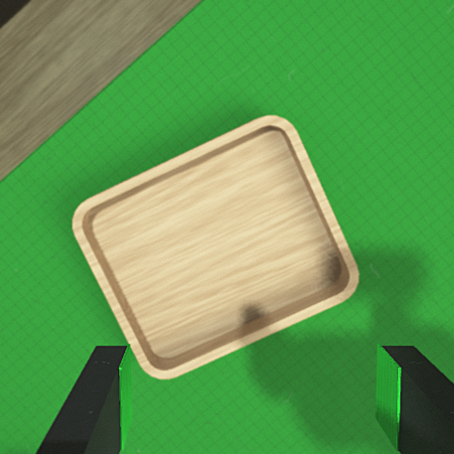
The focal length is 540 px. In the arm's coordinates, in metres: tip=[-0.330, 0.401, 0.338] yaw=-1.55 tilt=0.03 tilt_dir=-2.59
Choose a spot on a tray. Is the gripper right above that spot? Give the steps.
Tray: at (217, 247)
Spot straight below the gripper: (218, 227)
Gap right in the picture ≈ -0.001 m
Gap up in the picture ≈ -0.017 m
Picture right, in the arm's axes = (cos(yaw), sin(yaw)) = (cos(-1.55), sin(-1.55)) = (0.021, -1.000)
Picture up, in the arm's axes = (-sin(yaw), cos(yaw)) = (1.000, 0.021)
Move = gap right × picture right + gap up × picture up = -0.001 × (0.021, -1.000) + (-0.017) × (1.000, 0.021) = (-0.017, 0.001) m
New position = tip + move = (-0.330, 0.401) + (-0.017, 0.001) = (-0.347, 0.402) m
Length of the move = √((-0.017)² + 0.001²) = 0.017 m
Lined up (within 0.02 m)? 0.017 < 0.02, so yes
